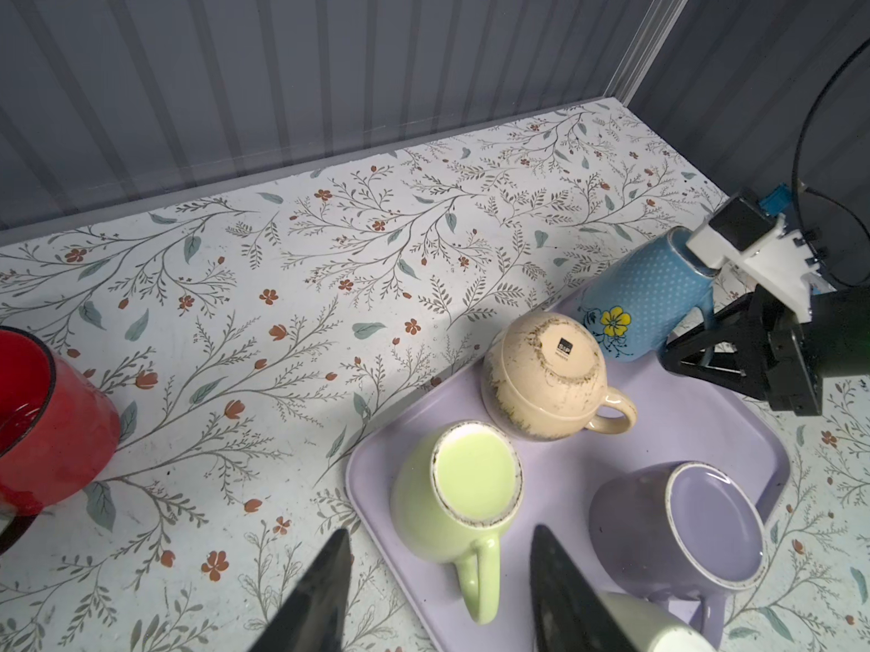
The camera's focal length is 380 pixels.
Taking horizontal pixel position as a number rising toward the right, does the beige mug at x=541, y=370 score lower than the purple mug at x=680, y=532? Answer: Yes
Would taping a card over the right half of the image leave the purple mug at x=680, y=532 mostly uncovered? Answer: No
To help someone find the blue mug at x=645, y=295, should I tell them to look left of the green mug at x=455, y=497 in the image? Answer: No
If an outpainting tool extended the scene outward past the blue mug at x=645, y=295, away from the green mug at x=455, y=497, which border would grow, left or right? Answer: Right
